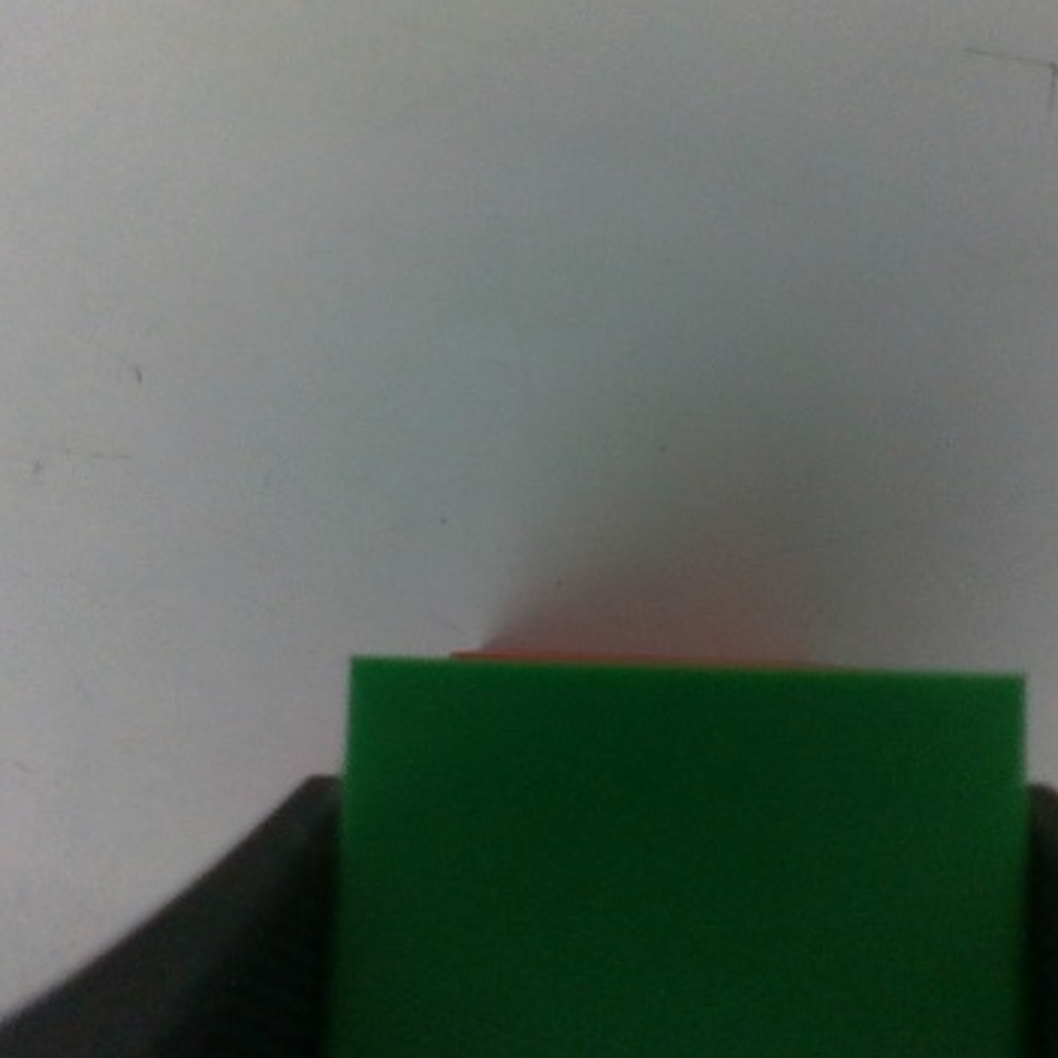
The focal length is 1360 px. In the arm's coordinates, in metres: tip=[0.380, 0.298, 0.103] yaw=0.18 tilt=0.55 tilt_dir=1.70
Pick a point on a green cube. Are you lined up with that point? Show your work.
Green cube: pixel (685, 848)
Spot straight below the gripper: (661, 890)
Error right in the image ≈ 0.001 m
Error up in the image ≈ 0.005 m
Image right, in the arm's axes = (cos(yaw), sin(yaw)) = (cos(0.18), sin(0.18)) = (0.984, 0.179)
Image up, in the arm's axes = (-sin(yaw), cos(yaw)) = (-0.179, 0.984)
Move = error right × image right + error up × image up = 0.001 × (0.984, 0.179) + 0.005 × (-0.179, 0.984) = (0.000, 0.005) m
Goal = tip + move = (0.380, 0.298) + (0.000, 0.005) = (0.380, 0.303) m
Distance to move = √(0.000² + 0.005²) = 0.005 m
Lined up (within 0.02 m)? 0.005 < 0.02, so yes
